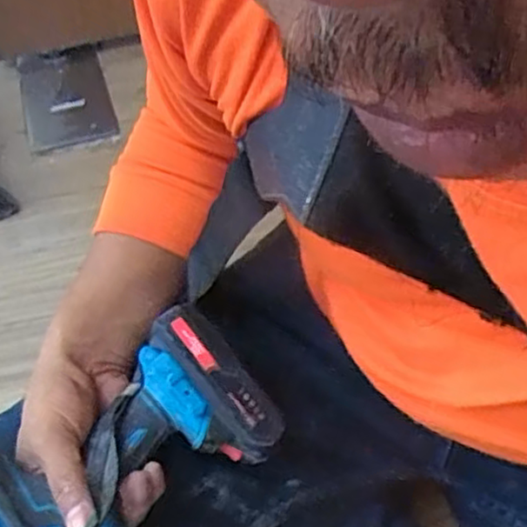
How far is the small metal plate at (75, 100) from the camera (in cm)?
105.9
